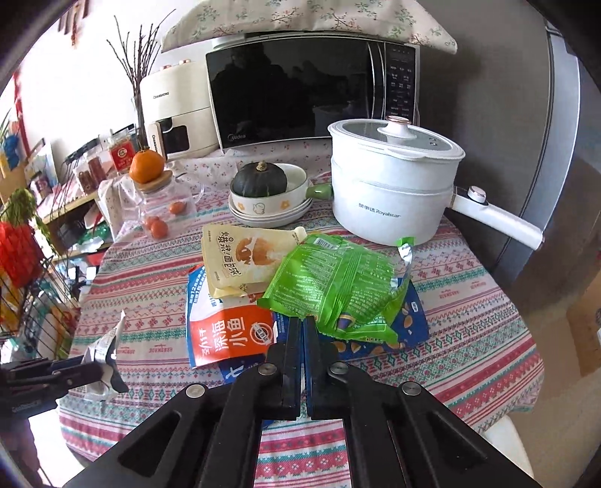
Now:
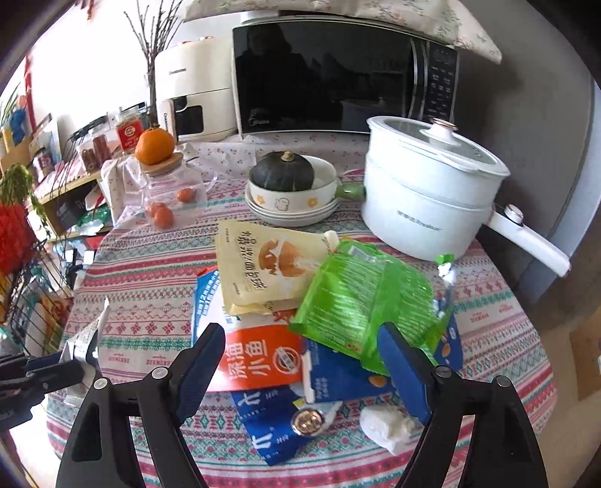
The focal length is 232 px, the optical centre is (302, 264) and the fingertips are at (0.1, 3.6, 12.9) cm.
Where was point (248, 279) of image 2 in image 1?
[227, 268]
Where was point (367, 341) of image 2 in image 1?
[323, 311]
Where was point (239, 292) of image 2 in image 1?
[219, 278]
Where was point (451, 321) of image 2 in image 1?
[411, 295]
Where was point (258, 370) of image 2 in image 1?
[237, 341]
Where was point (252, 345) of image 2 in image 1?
[232, 322]
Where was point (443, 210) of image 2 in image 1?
[399, 198]
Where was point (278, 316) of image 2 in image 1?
[253, 298]
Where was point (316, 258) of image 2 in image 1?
[286, 250]
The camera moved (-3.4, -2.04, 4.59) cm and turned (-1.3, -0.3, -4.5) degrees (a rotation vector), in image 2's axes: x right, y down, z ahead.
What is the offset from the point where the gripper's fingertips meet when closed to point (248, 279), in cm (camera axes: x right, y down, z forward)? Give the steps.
Same point in image 1: (227, 268)
Lens distortion: small
Corrected for the turn = (227, 268) rotated by (1.3, 0.3, 4.5) degrees = (228, 257)
Parallax in y = 257 - 279 = -22 px
Pixels from centre = 257 - 264 = -7 px
Depth = (focal length × move down - pixels from centre × move ahead) / parallax = (232 × (-2.04) - (-7) × 4.59) / (-22) = (-473.28 - (-32.13)) / (-22) = -441.15 / (-22) = 20.1 cm
Right of the camera = (x - centre x) × depth / focal length = (248 - 302) × 20.1 / 232 = -4.7 cm
Down from the camera = (y - centre y) × depth / focal length = (279 - 264) × 20.1 / 232 = 1.3 cm
Offset = (right, down, depth) - fingertips = (-4.7, 1.3, 20.1) - (0.1, 3.6, 12.9) = (-4.8, -2.3, 7.2) cm
Would the fingertips close on that exact spot? no
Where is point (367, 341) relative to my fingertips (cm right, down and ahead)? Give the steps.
Same point in image 1: (323, 311)
Lens distortion: too large to triangulate
Estimated depth ≈ 17.2 cm
Right of the camera ≈ 5.2 cm
Down from the camera ≈ 6.1 cm
Offset = (right, down, depth) - fingertips = (5.2, 6.1, 17.2) - (0.1, 3.6, 12.9) = (5.1, 2.5, 4.3) cm
Would the fingertips close on that exact spot? no
